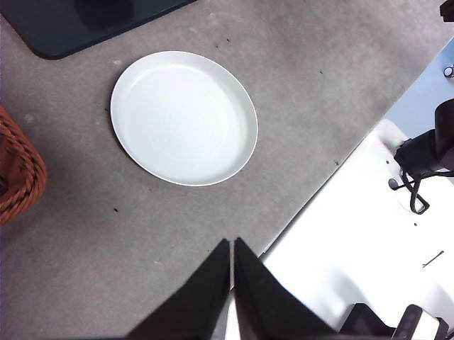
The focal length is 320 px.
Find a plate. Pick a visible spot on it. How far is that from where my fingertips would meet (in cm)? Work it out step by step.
Where the fingertips would meet: pixel (234, 247), depth ≈ 12.3 cm
Plate: pixel (185, 118), depth ≈ 41.6 cm
Forward = object depth - fingertip depth = 41.6 - 12.3 = 29.3 cm
Right of the fingertips ≈ -6.2 cm
Down from the fingertips ≈ -9.7 cm
Straight-line distance = √(forward² + right² + down²) = √(29.3² + (-6.2)² + (-9.7)²) = 31.5 cm
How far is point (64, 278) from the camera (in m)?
0.316
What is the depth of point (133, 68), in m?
0.403
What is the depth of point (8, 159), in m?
0.296
